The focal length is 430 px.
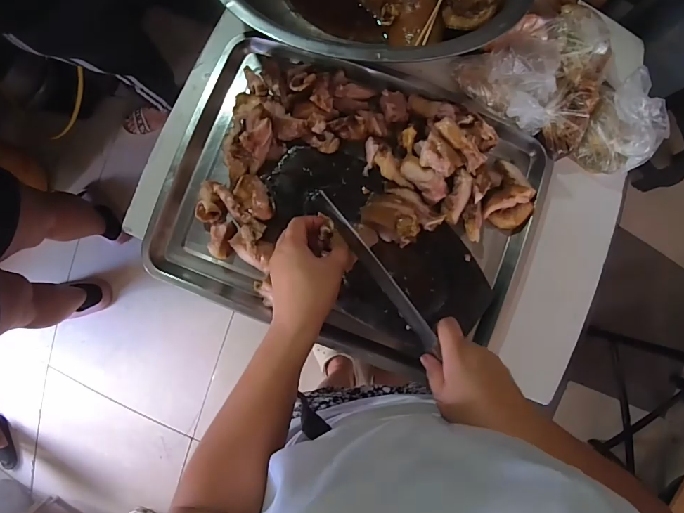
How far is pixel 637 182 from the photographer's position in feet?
4.092

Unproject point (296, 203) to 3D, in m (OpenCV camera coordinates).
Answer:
(-0.052, -0.061, 0.492)

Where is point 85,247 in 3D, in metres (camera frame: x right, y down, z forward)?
(-0.862, -0.045, 1.271)

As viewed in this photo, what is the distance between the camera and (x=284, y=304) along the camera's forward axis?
39.5 centimetres

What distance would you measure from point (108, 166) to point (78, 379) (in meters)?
0.729

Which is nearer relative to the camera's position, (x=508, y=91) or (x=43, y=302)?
(x=508, y=91)

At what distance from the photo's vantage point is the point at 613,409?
48.30 inches

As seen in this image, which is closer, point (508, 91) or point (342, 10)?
point (508, 91)

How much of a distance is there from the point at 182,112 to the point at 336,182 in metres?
0.223

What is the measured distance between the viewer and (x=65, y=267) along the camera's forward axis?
1.262 meters

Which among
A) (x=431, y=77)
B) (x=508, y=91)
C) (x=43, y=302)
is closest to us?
(x=508, y=91)

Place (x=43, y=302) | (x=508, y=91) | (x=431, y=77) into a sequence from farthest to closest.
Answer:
(x=43, y=302)
(x=431, y=77)
(x=508, y=91)

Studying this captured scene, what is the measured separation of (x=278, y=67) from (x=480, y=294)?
1.197ft

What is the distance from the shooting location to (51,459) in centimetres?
123.1

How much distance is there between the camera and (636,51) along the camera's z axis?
51.6cm

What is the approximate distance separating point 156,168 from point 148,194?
0.035m

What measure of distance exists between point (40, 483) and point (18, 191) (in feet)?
4.359

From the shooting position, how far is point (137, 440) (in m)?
1.190

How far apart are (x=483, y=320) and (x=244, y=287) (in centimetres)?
28.9

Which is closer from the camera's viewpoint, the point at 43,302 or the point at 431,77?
the point at 431,77

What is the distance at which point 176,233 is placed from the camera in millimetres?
501

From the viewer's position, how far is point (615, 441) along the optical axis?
118.3 cm

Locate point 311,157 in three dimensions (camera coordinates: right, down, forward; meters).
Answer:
(-0.034, -0.117, 0.495)
